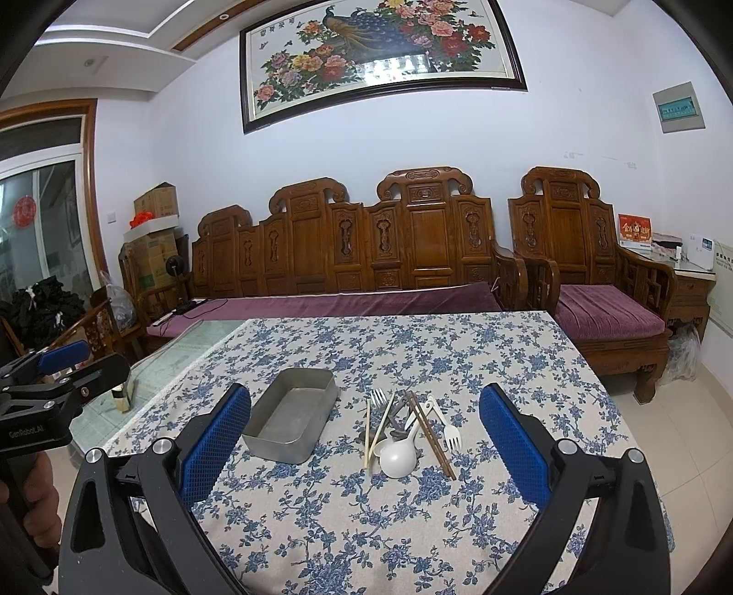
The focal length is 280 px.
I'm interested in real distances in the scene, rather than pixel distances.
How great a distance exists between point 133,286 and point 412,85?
2.31 metres

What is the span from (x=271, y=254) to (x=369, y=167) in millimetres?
813

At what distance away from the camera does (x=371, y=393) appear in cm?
55.6

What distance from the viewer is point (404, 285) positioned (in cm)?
150.6

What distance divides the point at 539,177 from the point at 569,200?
0.704ft

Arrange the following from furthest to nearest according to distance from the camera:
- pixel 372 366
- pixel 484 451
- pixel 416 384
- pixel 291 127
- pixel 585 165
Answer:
pixel 291 127 → pixel 585 165 → pixel 372 366 → pixel 416 384 → pixel 484 451

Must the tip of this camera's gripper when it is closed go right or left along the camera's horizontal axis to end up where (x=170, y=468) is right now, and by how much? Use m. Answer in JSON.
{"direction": "left", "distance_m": 0.060}

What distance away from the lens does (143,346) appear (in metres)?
1.61

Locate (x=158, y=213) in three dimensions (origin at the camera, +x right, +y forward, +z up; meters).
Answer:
(-1.644, 1.712, 0.760)

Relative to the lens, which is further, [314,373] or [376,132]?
[376,132]

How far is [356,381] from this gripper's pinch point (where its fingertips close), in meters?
0.49

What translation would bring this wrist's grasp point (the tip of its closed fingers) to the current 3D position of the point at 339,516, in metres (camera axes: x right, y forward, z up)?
(-0.035, 0.170, -0.240)

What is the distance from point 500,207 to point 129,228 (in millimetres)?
2694

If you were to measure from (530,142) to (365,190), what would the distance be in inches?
39.79

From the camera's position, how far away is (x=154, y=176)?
1.85 meters

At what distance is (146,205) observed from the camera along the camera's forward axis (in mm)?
1684

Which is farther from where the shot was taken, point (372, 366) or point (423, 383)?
point (372, 366)

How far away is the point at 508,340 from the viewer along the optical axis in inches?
25.91

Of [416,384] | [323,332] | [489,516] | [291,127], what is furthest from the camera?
[291,127]

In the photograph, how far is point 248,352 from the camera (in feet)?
2.58

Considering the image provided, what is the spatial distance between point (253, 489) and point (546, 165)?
180.9cm

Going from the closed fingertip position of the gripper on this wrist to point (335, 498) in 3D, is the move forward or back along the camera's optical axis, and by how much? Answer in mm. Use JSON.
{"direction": "forward", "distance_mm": 201}

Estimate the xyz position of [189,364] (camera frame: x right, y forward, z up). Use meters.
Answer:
(-0.551, 0.751, -0.175)

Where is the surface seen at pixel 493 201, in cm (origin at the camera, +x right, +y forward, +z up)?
(70.1, 135.4, 58.8)

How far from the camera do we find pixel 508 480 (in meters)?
0.31

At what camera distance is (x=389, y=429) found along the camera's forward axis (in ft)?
1.49
